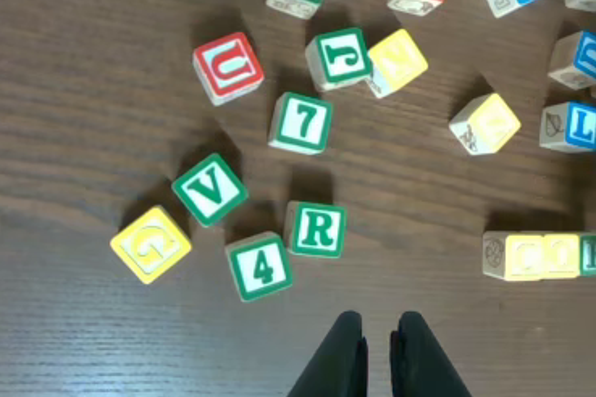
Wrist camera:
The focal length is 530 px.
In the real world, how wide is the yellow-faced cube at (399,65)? Somewhere near 38 millimetres.
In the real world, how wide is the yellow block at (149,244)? Somewhere near 30 millimetres.
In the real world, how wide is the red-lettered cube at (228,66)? Somewhere near 33 millimetres.
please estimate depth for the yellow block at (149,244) Roughly 275 millimetres from the viewpoint.
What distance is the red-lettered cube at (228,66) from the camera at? It's 295 millimetres away.
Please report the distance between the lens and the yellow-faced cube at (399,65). About 330 millimetres from the camera.
